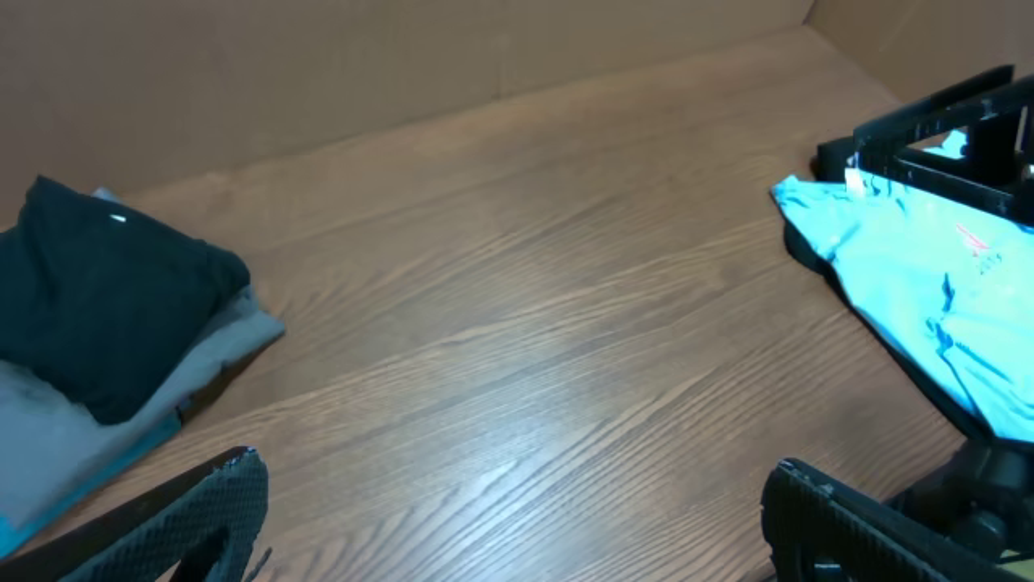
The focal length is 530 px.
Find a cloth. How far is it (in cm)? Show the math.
Position in the image: (117, 285)
Opposite edges: (44, 380), (150, 218)
Size in the image = sqrt((150 - 44)^2 + (380 - 218)^2) = 194 px
Physical size ≈ 18.4 cm
Distance = focal length * physical size / size in the image = 530 * 18.4 / 194 = 50.3 cm
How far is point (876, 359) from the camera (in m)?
0.652
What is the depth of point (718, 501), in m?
0.549
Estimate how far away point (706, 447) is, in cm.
57.9
